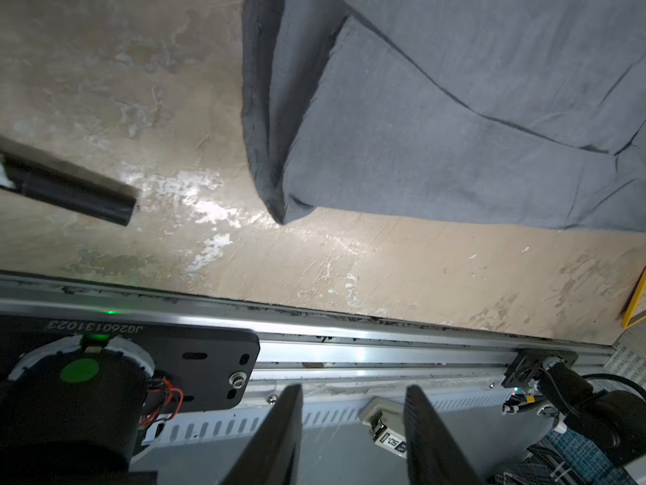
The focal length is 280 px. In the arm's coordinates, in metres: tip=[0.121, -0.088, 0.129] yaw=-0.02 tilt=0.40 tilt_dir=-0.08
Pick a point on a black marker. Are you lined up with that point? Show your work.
Black marker: pixel (55, 185)
Where the gripper would land: (280, 237)
Error right in the image ≈ -0.098 m
Error up in the image ≈ 0.050 m
Image right, in the arm's axes = (cos(yaw), sin(yaw)) = (cos(-0.02), sin(-0.02)) = (1.000, -0.020)
Image up, in the arm's axes = (-sin(yaw), cos(yaw)) = (0.020, 1.000)
Move = error right × image right + error up × image up = -0.098 × (1.000, -0.020) + 0.050 × (0.020, 1.000) = (-0.097, 0.052) m
Target = tip + move = (0.121, -0.088) + (-0.097, 0.052) = (0.024, -0.036) m
Length of the move = √((-0.097)² + 0.052²) = 0.110 m
Lined up (within 0.02 m)? 0.110 ≥ 0.02, so no
